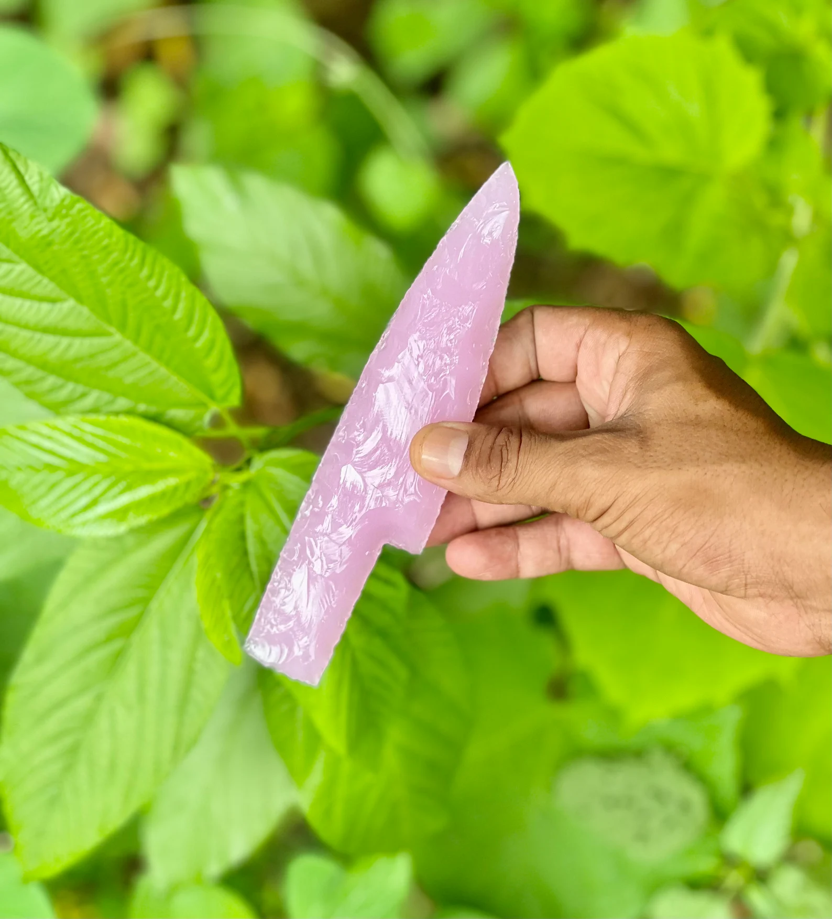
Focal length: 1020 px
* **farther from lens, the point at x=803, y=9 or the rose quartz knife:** point at x=803, y=9
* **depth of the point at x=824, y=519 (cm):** 29.3
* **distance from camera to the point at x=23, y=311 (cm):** 29.7
